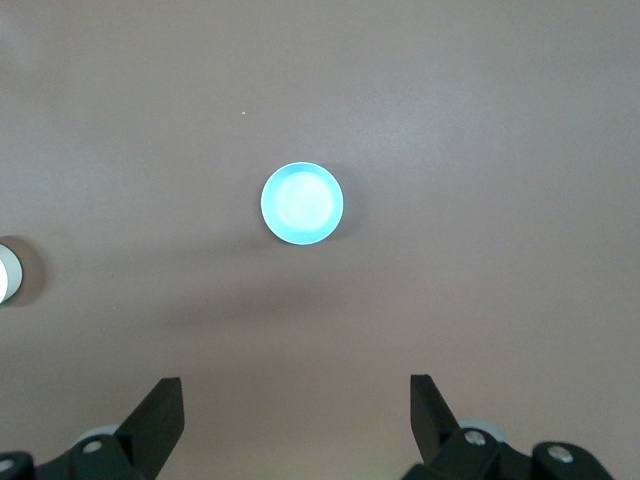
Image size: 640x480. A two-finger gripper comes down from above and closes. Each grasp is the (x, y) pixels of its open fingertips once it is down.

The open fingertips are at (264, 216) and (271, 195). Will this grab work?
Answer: No

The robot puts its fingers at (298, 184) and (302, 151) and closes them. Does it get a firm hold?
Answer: Yes

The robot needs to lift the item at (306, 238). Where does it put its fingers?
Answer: [[316, 220], [330, 239]]

